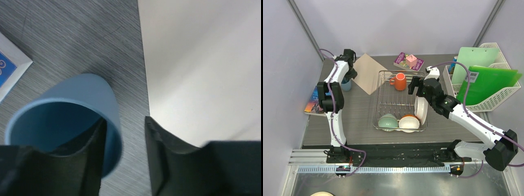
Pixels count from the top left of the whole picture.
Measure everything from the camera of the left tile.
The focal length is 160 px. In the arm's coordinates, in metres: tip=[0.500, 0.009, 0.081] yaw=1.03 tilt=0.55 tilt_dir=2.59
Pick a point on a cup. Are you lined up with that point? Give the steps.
Cup: pixel (94, 87)
Spot straight below the gripper: (127, 97)
Offset right in the image ≈ -0.030 m
Offset up in the image ≈ 0.028 m
Image right, in the arm's axes = (cos(yaw), sin(yaw)) = (cos(1.03), sin(1.03)) = (0.515, 0.857)
Image up, in the arm's axes = (-sin(yaw), cos(yaw)) = (-0.857, 0.515)
Move = offset right × image right + offset up × image up = -0.030 × (0.515, 0.857) + 0.028 × (-0.857, 0.515) = (-0.039, -0.011) m
Target = tip + move = (0.500, 0.009) + (-0.039, -0.011) = (0.461, -0.002) m
Distance to move = √((-0.039)² + (-0.011)²) = 0.041 m
Lined up (within 0.02 m)? 0.041 ≥ 0.02, so no
